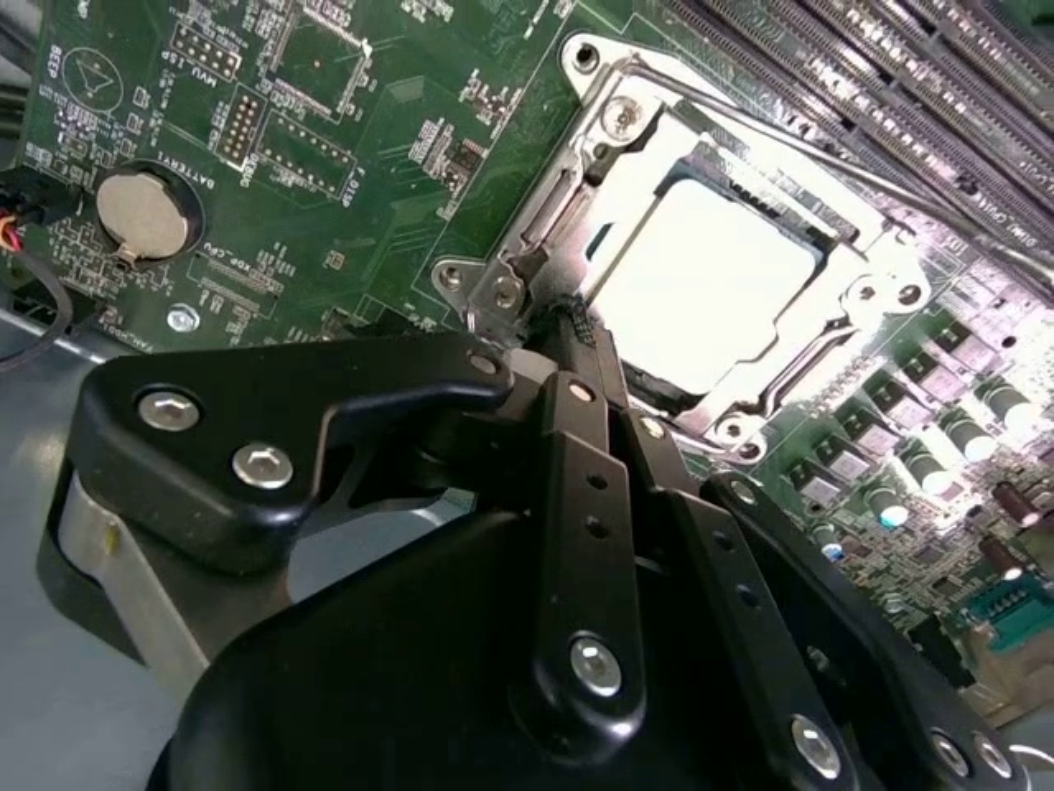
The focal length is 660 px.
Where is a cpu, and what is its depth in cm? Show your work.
Position in the image: (712, 277)
Edge pixels: (651, 371), (752, 211)
Apparent span = √((752 - 651)² + (371 - 211)²) = 189 px
Real span ≈ 4.3 cm
Distance = focal length · real span / apparent span = 660 · 4.3 / 189 = 15.0 cm
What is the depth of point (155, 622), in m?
0.069
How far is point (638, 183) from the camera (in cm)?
13.7
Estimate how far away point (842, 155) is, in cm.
13.9
